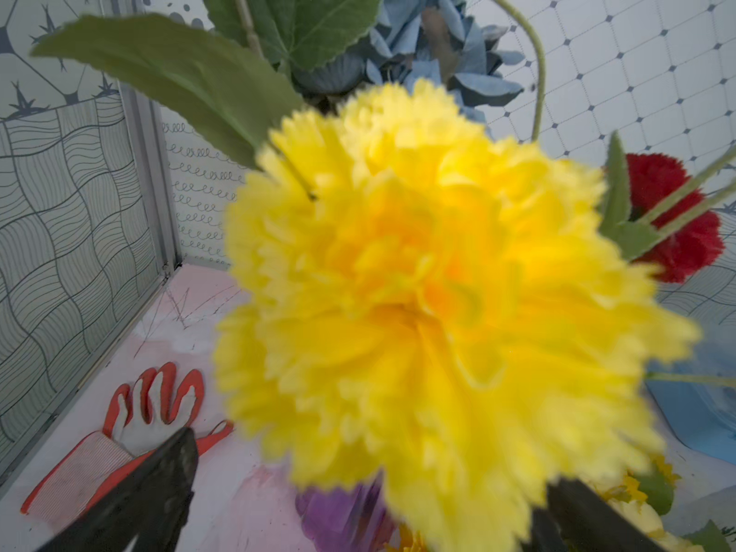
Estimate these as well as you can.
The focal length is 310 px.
depth reading for the spot at [13, 142] (centimetres): 26.4
deeper object, the spot at [129, 269] vs the spot at [268, 35]: spot at [129, 269]
the spot at [212, 462] depth estimate (centimetres): 32.1
